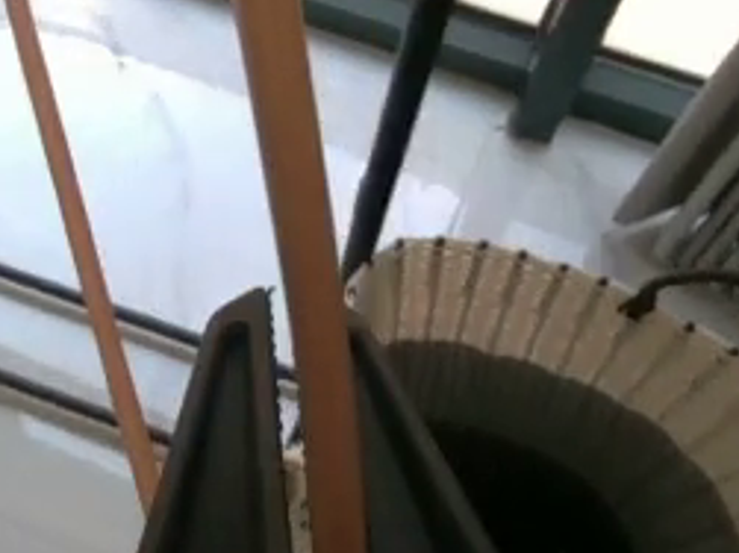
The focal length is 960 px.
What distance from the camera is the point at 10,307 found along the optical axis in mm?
1207

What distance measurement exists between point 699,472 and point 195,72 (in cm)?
92.7

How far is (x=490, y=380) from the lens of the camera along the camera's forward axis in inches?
38.28

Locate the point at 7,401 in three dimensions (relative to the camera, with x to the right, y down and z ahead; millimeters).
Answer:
(-452, 156, 1135)

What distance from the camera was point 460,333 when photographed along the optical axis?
927 millimetres

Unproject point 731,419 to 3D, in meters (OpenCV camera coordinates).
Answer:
(0.295, 0.120, 0.840)

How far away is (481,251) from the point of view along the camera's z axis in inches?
33.00

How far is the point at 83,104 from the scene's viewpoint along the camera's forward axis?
138.9cm

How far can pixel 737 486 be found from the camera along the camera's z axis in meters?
0.864

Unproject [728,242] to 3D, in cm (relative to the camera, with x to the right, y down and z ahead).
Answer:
(45.6, -4.1, 133.2)

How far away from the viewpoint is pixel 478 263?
845mm

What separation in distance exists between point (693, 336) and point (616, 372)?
9.2cm

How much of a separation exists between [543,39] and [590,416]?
2.120ft

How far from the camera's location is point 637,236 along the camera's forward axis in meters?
1.415

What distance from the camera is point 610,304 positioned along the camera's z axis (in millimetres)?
831
